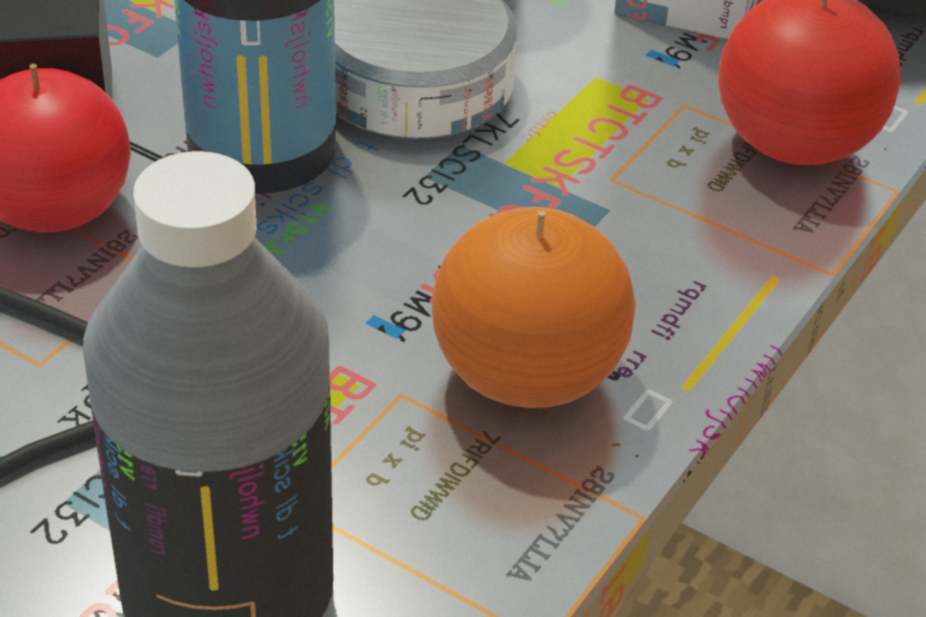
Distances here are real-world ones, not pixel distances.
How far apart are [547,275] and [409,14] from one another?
20.0 cm

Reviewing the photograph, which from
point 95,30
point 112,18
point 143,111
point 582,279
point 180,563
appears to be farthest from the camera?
point 112,18

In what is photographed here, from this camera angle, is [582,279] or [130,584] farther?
[582,279]

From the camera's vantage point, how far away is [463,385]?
64.4cm

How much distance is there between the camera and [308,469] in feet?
1.63

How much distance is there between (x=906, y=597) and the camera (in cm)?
155.8

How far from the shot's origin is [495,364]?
0.60 meters

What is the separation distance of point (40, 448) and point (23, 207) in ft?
0.34

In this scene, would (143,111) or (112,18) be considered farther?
(112,18)

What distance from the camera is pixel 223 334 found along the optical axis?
1.503 feet

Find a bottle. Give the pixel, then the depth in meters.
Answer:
(212,409), 0.461 meters

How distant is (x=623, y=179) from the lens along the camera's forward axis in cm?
73.4

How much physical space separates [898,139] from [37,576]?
15.86 inches

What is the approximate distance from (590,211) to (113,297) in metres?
0.29

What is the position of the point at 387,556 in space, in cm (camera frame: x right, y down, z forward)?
(-2.5, 8.1, 58.6)

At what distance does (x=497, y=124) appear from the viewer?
75.8cm

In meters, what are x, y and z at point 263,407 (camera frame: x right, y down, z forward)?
(-0.052, 0.026, 0.466)

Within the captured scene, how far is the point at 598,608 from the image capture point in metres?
0.59
